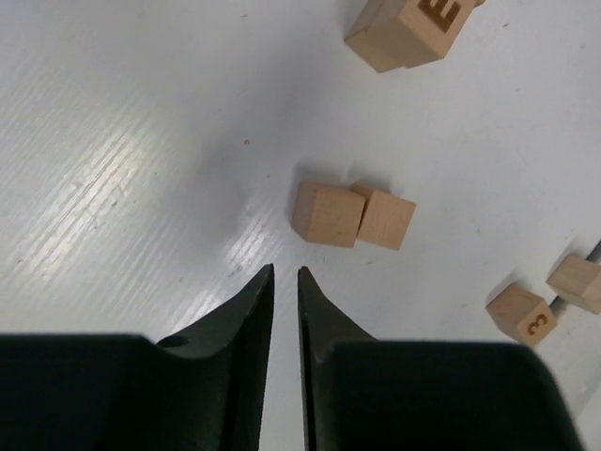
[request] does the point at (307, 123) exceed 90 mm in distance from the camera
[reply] yep
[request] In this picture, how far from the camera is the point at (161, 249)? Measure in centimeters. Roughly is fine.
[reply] Its depth is about 21 cm.
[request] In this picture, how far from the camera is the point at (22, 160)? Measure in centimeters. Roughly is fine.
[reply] 18 cm.
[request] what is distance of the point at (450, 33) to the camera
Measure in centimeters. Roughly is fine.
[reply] About 16 cm from the camera.
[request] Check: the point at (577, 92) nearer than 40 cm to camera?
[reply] yep
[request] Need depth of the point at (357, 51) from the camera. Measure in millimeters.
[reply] 207 mm, roughly.
